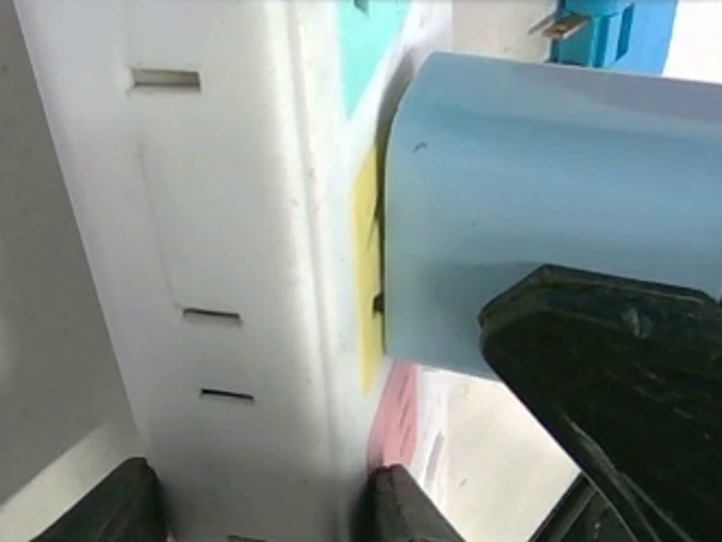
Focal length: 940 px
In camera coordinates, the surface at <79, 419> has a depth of 153 millimeters.
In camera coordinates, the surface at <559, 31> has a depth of 268 millimeters.
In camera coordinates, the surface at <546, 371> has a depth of 116 millimeters.
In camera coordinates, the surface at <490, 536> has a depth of 376 millimeters.
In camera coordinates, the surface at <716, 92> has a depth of 119 millimeters.
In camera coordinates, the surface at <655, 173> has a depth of 110 millimeters.
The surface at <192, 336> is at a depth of 111 millimeters.
